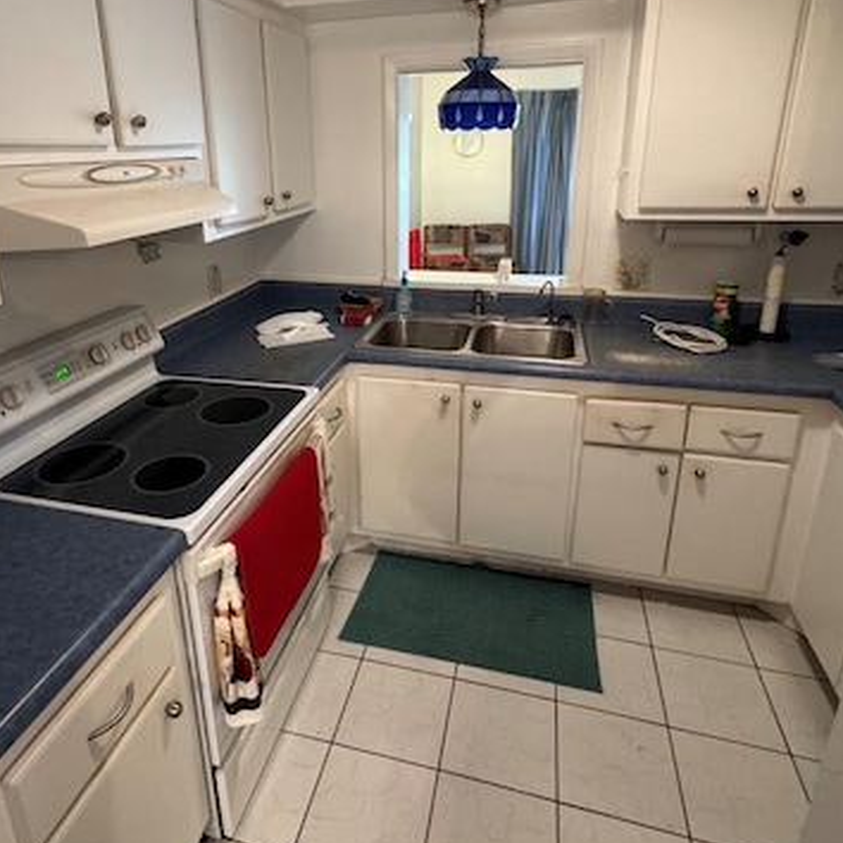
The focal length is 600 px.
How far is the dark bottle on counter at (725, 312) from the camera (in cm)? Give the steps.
Edges: (729, 282), (726, 342)
Real size ≈ 21.0 cm
Apparent size = √((729 - 726)² + (342 - 282)²) = 60 px
Distance = focal length × real size / apparent size = 600 × 21.0 / 60 = 210.0 cm
